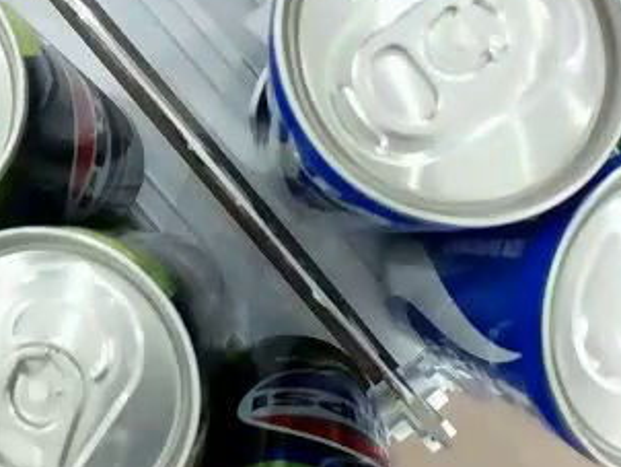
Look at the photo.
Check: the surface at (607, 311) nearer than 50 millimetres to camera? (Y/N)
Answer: N
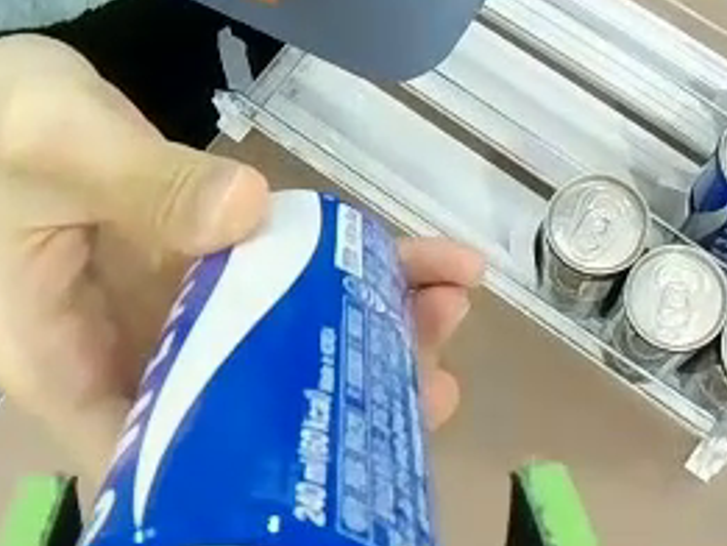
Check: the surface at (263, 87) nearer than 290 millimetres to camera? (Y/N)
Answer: N
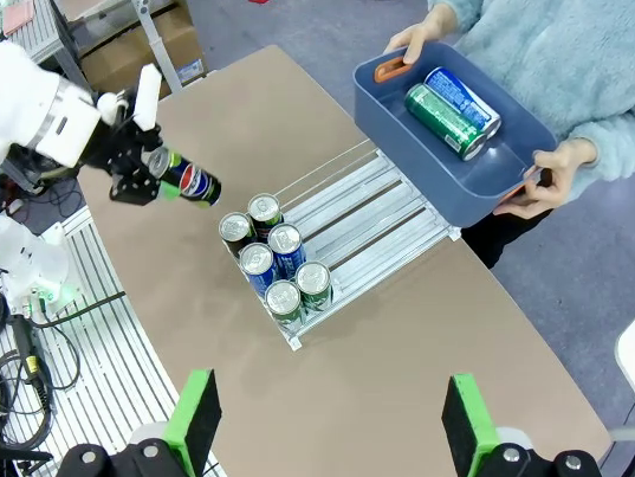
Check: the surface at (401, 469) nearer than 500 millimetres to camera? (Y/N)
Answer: N
